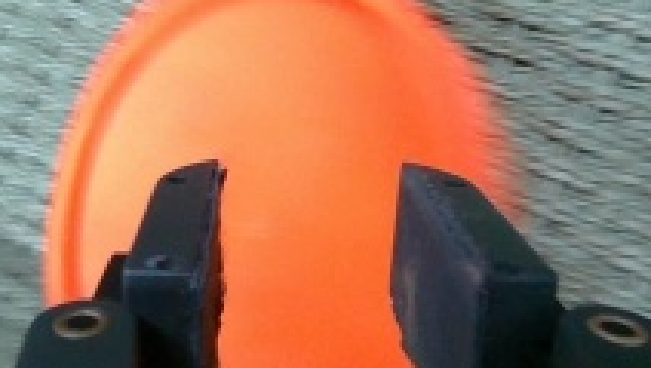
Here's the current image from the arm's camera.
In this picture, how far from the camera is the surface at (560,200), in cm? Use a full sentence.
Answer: The distance from the camera to the surface at (560,200) is 17.8 centimetres.
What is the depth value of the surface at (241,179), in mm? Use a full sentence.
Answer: The surface at (241,179) appears at a camera distance of 190 millimetres.
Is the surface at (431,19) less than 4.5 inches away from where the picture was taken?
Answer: nope
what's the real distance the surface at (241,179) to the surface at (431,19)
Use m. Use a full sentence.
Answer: The distance separating the surface at (241,179) and the surface at (431,19) is roughly 0.071 metres.
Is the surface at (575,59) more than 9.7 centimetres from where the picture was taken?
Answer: yep
